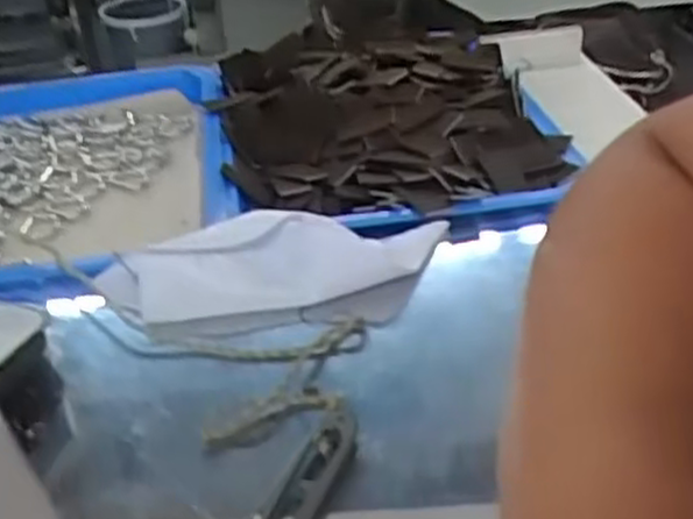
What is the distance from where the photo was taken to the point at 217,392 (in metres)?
0.405

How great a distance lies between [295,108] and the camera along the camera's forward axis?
0.625 m

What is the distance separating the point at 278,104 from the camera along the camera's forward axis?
632mm

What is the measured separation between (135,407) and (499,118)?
0.310m

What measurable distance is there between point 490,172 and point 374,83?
0.135 meters

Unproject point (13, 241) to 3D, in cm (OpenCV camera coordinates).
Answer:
(-20.3, -1.1, 54.1)

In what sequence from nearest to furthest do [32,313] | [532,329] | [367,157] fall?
[532,329] → [32,313] → [367,157]

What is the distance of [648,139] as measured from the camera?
14.80 inches

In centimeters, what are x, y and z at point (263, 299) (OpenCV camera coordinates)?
(-4.2, 2.0, 45.4)

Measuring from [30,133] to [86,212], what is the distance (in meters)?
0.133

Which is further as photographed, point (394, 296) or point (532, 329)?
point (394, 296)

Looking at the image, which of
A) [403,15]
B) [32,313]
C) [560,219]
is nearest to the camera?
[560,219]

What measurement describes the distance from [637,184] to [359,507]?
0.167 meters

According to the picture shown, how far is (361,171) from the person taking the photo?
1.841ft

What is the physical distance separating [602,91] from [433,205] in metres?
0.340

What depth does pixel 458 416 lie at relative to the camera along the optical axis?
0.390 metres

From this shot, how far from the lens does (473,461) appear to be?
0.374 m

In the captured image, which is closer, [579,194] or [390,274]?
[579,194]

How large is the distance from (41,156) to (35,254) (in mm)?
144

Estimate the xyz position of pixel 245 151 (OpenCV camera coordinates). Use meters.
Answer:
(-0.067, -0.072, 0.595)

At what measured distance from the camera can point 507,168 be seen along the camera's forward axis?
543 millimetres

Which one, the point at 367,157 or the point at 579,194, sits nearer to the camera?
the point at 579,194

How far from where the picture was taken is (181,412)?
15.58 inches
